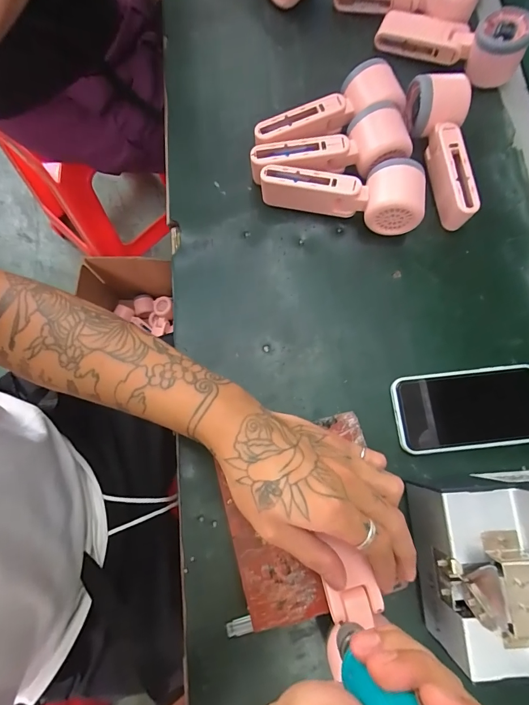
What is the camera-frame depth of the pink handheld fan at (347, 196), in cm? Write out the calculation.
Opposite edges: (263, 202), (425, 196)
Actual size across the line of sight ≈ 17.1 cm
Size in pixels = √((425 - 263)² + (202 - 196)²) = 162 px
Focal length ≈ 380 px
Distance = focal length × actual size / size in pixels = 380 × 17.1 / 162 = 40.1 cm
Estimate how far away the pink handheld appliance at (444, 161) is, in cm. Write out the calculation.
Opposite edges: (437, 73), (449, 231)
Actual size across the line of sight ≈ 17.5 cm
Size in pixels = √((449 - 437)² + (231 - 73)²) = 158 px
Distance = focal length × actual size / size in pixels = 380 × 17.5 / 158 = 42.1 cm
